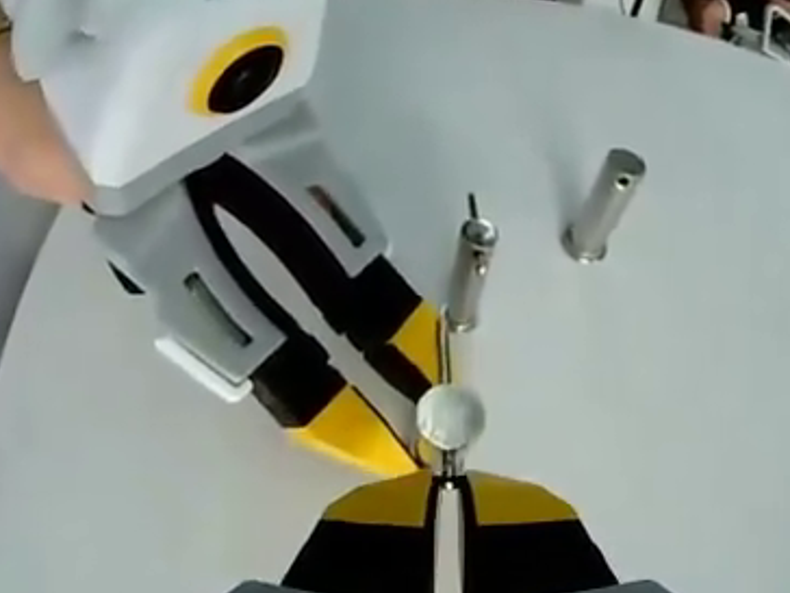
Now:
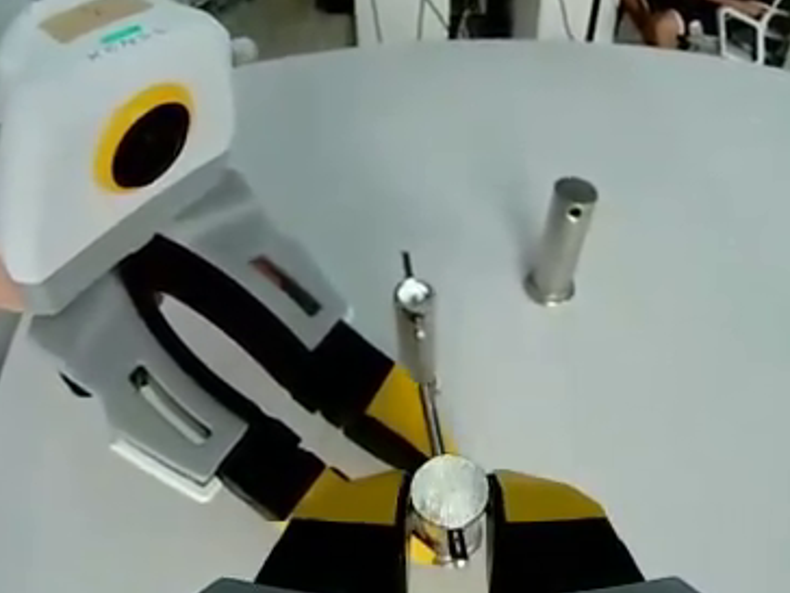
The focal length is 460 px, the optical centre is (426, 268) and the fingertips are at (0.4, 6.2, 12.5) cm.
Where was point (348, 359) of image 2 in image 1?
[381, 291]
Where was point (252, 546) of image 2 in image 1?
[274, 453]
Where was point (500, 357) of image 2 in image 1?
[532, 302]
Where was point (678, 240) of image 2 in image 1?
[706, 223]
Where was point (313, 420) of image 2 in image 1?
[339, 341]
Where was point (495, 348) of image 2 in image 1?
[529, 294]
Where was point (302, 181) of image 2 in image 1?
[359, 114]
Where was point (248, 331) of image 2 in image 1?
[295, 252]
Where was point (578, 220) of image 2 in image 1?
[624, 189]
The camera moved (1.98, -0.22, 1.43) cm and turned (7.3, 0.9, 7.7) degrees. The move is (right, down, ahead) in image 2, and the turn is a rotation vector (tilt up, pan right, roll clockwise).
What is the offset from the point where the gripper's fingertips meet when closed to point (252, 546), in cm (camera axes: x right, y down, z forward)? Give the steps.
Match in image 1: (274, 453)
Lens distortion: too large to triangulate
Depth by eye: about 14.5 cm
Right of the camera: about -6.7 cm
Down from the camera: about 10.7 cm
Offset = (right, down, depth) - fingertips = (-6.7, 10.7, 14.5) - (0.4, 6.2, 12.5) = (-7.1, 4.5, 2.0) cm
If I closed now, would that point be between the fingertips? no
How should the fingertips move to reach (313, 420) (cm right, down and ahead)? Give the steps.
Match in image 1: (339, 341)
Lens distortion: too large to triangulate
Depth by eye: about 18.4 cm
Right of the camera: about -4.8 cm
Down from the camera: about 6.4 cm
Offset = (right, down, depth) - fingertips = (-4.8, 6.4, 18.4) - (0.4, 6.2, 12.5) = (-5.2, 0.2, 5.9) cm
If I closed now, would that point be between the fingertips? no
